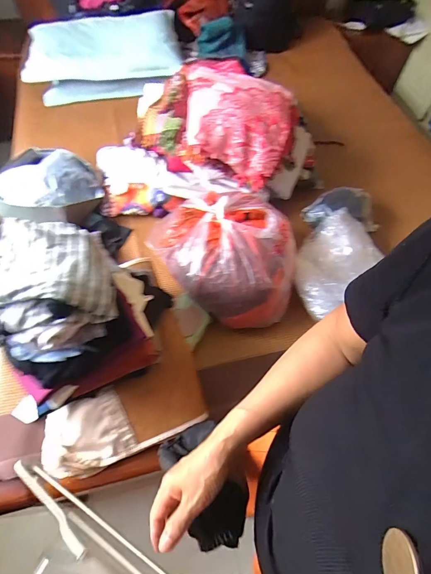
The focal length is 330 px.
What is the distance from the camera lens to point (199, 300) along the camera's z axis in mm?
895

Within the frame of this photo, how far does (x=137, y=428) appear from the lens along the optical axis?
0.753m

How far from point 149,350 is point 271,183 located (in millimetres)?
755

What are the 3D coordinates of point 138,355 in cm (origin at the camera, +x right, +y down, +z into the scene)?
(-15.6, 13.7, 66.1)

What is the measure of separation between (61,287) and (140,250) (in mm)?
625

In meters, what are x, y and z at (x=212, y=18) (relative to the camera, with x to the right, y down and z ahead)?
(-0.015, -1.532, 1.869)

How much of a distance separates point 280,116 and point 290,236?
423 millimetres

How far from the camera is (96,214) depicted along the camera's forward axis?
3.880 feet

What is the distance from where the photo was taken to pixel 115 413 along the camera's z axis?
2.406 ft

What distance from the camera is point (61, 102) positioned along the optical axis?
1.685 m

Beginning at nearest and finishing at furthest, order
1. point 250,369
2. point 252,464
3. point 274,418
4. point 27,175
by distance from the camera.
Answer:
point 274,418 < point 252,464 < point 250,369 < point 27,175

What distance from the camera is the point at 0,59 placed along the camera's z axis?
1.889 metres

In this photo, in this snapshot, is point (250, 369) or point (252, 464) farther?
point (250, 369)

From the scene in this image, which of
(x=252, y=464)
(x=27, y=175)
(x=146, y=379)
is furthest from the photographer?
(x=27, y=175)

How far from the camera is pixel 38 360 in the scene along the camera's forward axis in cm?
57.3

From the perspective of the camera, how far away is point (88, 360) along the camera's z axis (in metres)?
0.591

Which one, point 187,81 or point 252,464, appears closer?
point 252,464

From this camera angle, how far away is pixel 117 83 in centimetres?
160.0

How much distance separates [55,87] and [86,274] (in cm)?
156.0

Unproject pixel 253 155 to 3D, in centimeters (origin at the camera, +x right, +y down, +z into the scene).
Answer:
(11.5, -39.8, 99.5)

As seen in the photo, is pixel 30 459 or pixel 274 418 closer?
pixel 274 418

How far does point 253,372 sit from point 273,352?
82 mm

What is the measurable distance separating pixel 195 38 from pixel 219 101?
1.357 metres
